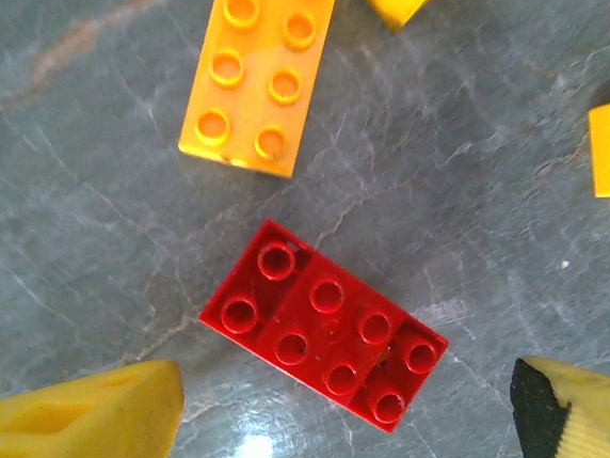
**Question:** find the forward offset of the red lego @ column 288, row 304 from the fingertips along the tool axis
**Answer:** Along the gripper's pointing direction, the red lego @ column 288, row 304 lies ahead of the fingertips by 0.8 in.

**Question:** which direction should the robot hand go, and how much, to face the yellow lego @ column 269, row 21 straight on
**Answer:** Before approaching the yellow lego @ column 269, row 21, the arm must first move 0.8 in left and 2.8 in up.

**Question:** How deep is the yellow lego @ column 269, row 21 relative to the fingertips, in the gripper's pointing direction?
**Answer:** To be level with the yellow lego @ column 269, row 21, the gripper must still advance 2.3 in.

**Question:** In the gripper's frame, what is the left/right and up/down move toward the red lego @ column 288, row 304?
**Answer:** For a straight-on approach to the red lego @ column 288, row 304, shift the end effector 0.5 in left and 0.2 in up.

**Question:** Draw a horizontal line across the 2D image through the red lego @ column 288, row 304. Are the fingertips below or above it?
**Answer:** In the 2D image, the fingertips are below the red lego @ column 288, row 304.

